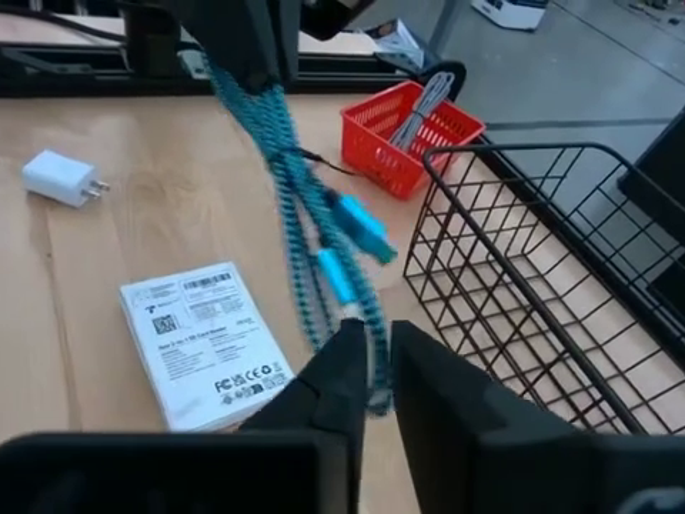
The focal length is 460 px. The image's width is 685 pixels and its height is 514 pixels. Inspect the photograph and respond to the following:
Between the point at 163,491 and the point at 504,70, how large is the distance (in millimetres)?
3580

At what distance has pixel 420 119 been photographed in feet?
1.750

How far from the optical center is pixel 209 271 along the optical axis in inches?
13.57

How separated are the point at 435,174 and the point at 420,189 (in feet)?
0.658

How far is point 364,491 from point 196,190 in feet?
0.950

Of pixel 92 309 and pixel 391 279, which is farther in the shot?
pixel 391 279

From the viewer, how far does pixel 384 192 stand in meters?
0.501

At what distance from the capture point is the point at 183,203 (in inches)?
16.14

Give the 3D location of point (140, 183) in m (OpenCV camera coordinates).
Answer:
(-0.182, -0.066, 0.412)

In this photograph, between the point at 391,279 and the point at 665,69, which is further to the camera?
the point at 665,69

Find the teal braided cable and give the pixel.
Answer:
[300, 200]

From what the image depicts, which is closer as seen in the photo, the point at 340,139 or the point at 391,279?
the point at 391,279

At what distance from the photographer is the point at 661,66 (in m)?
4.198

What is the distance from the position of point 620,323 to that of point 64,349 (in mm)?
483

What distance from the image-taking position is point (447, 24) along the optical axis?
123.65 inches

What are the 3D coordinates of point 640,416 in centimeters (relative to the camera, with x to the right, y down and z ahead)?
(24.9, 13.3, 39.0)

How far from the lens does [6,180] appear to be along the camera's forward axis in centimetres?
37.2

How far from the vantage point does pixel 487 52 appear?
131.86 inches
